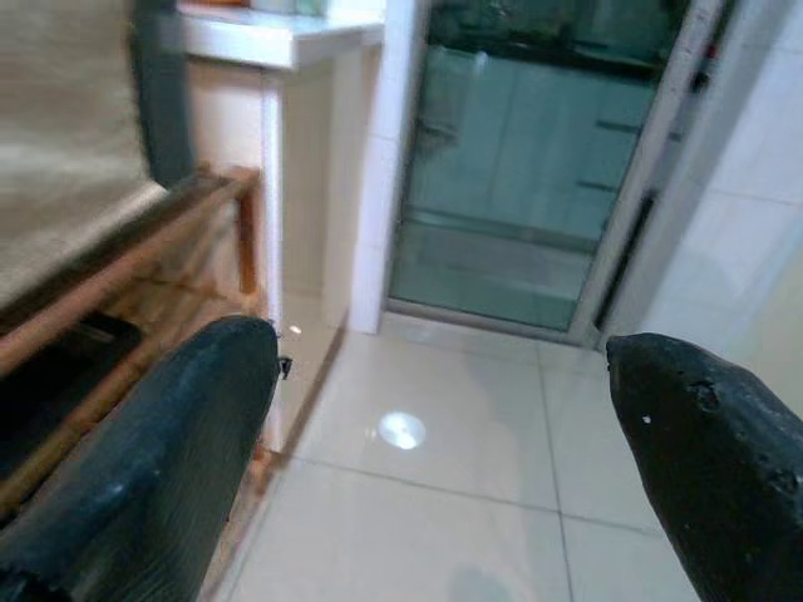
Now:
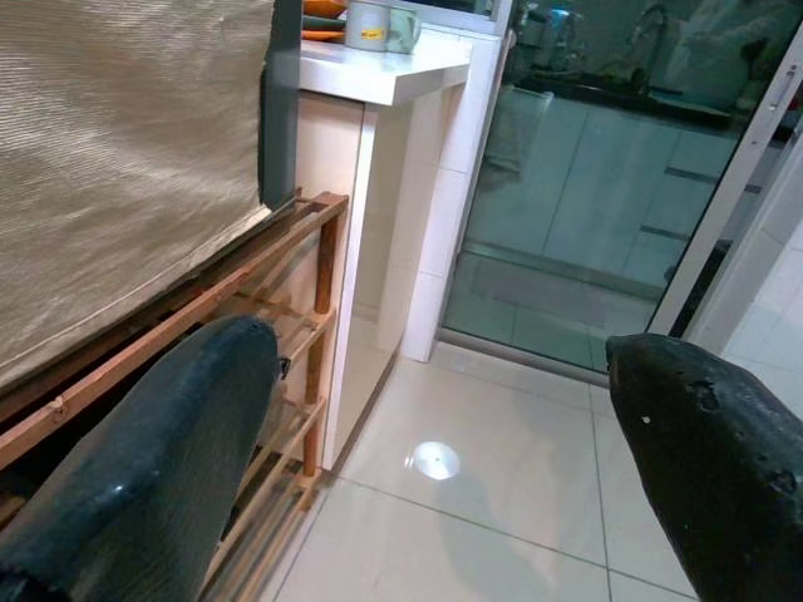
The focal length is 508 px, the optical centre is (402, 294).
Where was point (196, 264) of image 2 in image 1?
[72, 250]
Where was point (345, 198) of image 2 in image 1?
[256, 171]
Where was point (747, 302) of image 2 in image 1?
[679, 249]
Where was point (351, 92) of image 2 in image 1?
[246, 55]
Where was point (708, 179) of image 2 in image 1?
[635, 131]
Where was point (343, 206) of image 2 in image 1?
[254, 179]
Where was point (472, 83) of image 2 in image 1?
[390, 44]
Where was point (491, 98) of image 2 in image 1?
[413, 60]
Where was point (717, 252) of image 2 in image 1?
[646, 202]
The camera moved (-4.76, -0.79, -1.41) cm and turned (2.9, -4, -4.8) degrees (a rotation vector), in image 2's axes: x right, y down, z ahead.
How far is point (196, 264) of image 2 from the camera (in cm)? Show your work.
In image 1: (72, 250)
Lens distortion: small
With the camera's turn undone = (72, 250) rotated by (-2.9, 4, 4.8) degrees = (125, 252)
Shift in x = 125 - 196 = -71 px
Pixels from centre = 125 - 402 = -277 px
Depth = (focal length × move right - pixels from centre × move ahead) / shift = (508 × (-4.76) - (-277) × (-1.41)) / (-71) = (-2418.08 - 390.57) / (-71) = -2808.65 / (-71) = 39.6 cm
